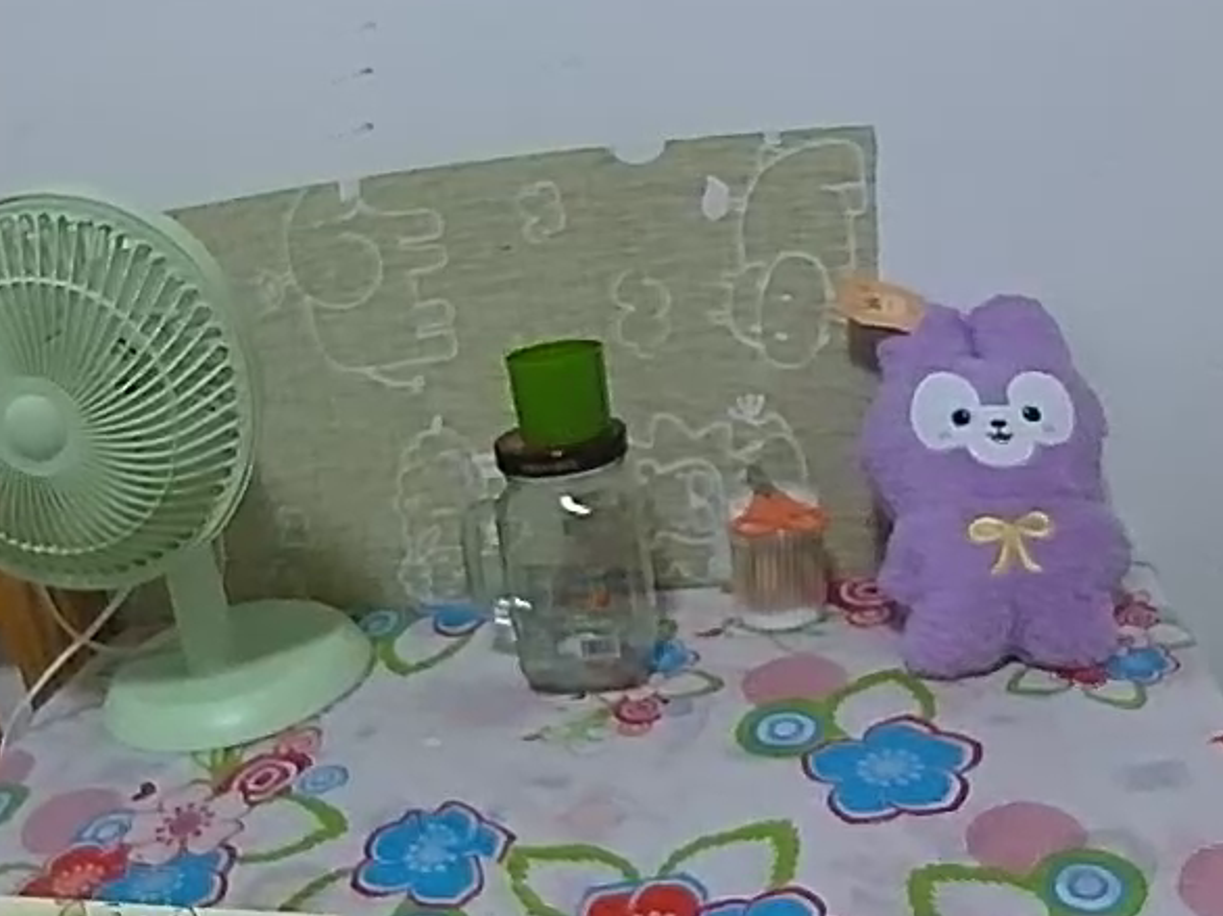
Does the green desk fan appear to the left or to the right of the purple plush bunny in the frame?
1) right 2) left
Answer: 2)
In the robot's view, is the purple plush bunny wider than 7 centimeters?
1) Yes 2) No
Answer: 1)
